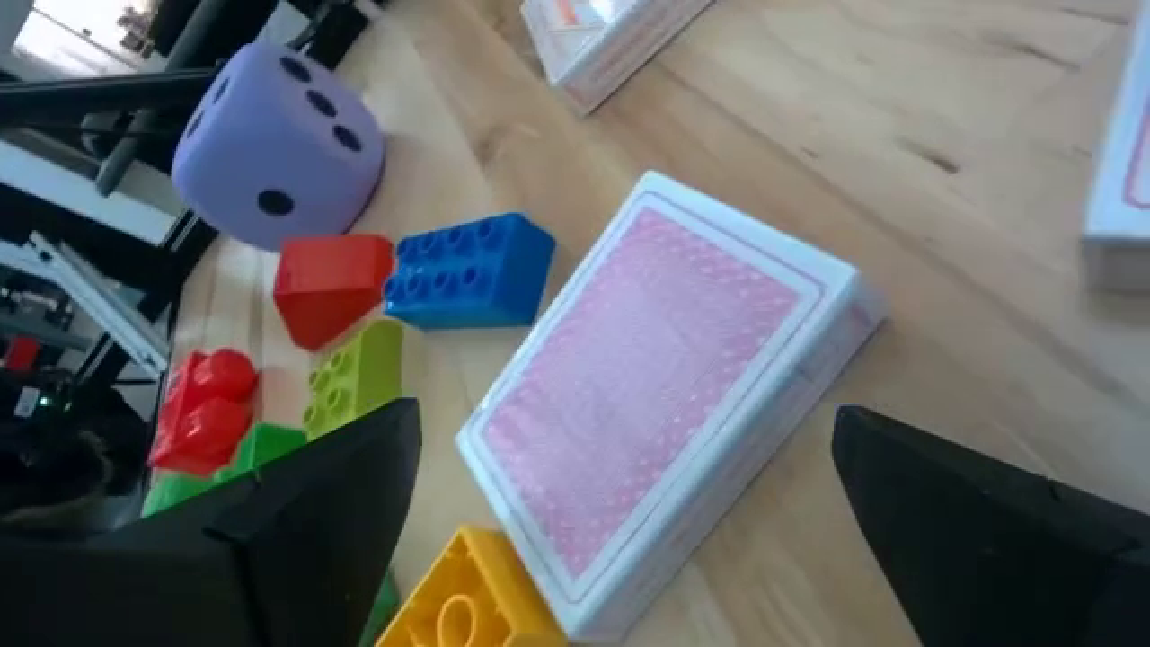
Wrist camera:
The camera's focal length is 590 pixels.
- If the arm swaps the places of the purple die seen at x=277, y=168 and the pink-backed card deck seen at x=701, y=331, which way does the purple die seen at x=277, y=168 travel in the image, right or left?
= right
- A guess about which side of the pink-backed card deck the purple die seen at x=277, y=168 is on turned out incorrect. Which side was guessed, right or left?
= right
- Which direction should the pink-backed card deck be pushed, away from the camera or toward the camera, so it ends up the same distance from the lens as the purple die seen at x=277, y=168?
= away from the camera
